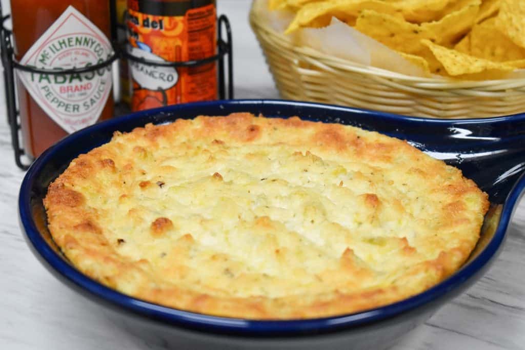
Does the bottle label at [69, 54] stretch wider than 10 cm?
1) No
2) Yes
1)
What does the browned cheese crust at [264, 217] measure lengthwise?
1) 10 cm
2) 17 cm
2)
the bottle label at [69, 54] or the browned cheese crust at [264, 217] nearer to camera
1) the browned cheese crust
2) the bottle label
1)
